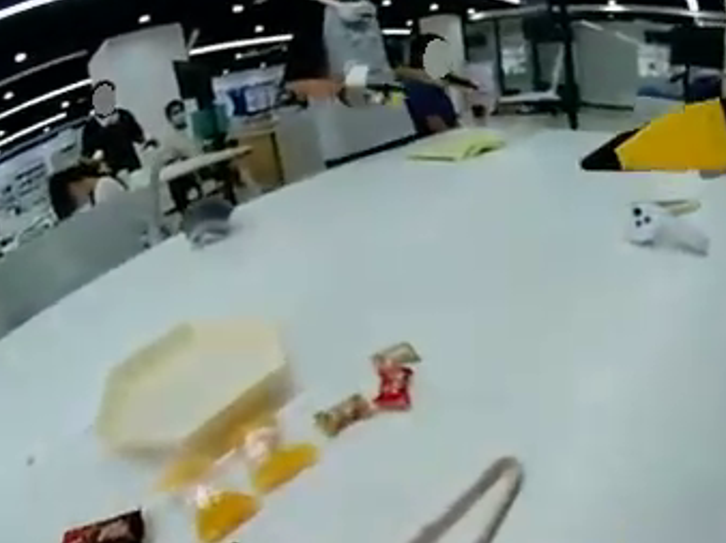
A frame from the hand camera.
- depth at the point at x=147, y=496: 30.8 cm
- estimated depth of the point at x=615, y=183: 86.4 cm
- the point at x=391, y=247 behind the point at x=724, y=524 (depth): 51.1 cm
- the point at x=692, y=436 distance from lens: 25.1 cm
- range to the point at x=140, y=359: 46.8 cm
